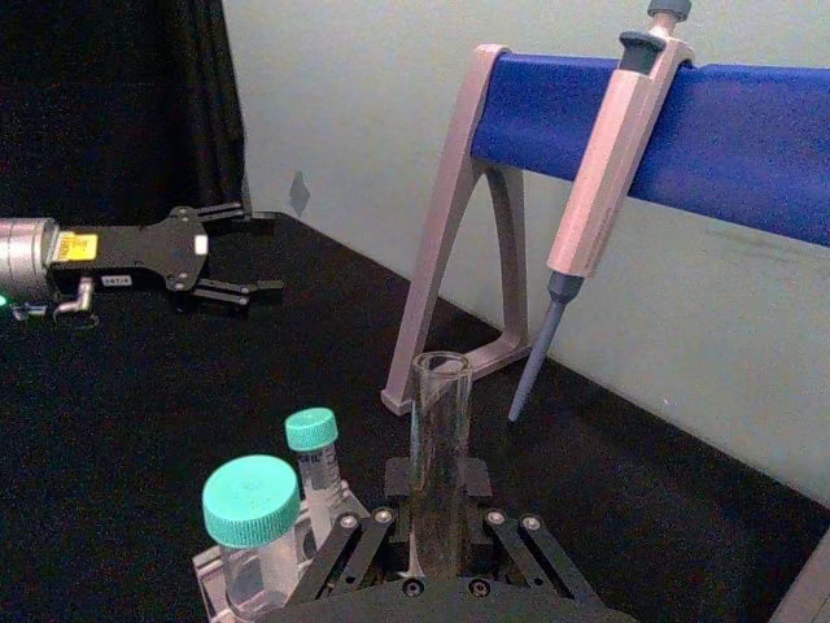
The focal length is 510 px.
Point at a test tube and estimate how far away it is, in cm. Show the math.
Location: (436, 480)
Edges: (410, 464), (464, 465)
Apparent size = sqrt((464 - 410)^2 + (465 - 464)^2) = 54 px
Real size: about 1.5 cm
Distance from the camera = focal length * real size / apparent size = 510 * 1.5 / 54 = 14.2 cm
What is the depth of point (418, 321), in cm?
39.1
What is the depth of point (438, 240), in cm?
37.0
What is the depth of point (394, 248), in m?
0.668
